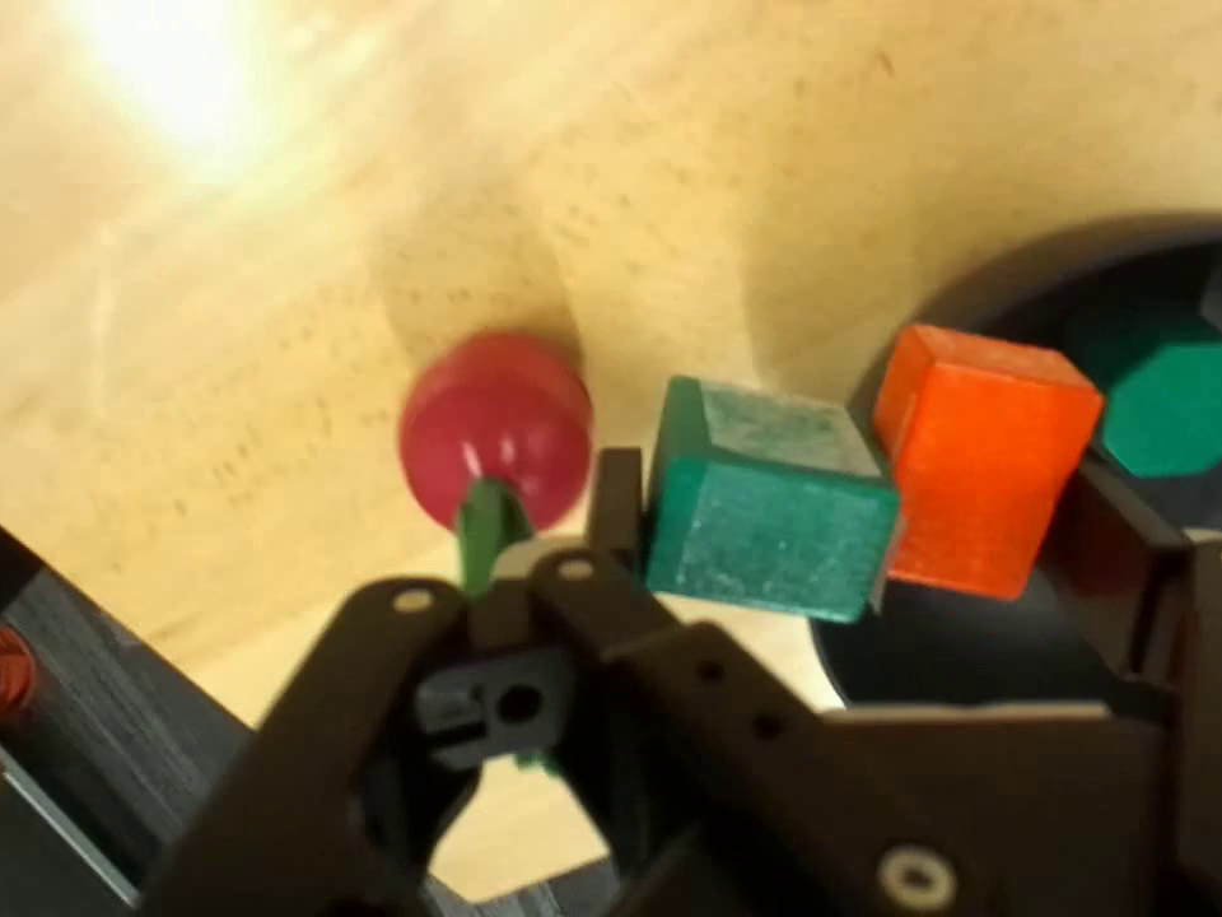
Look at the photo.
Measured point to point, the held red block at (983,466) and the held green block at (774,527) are 36 millimetres apart.
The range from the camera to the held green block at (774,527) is 144 millimetres.
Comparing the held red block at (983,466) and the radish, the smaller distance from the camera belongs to the held red block.
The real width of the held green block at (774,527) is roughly 38 millimetres.
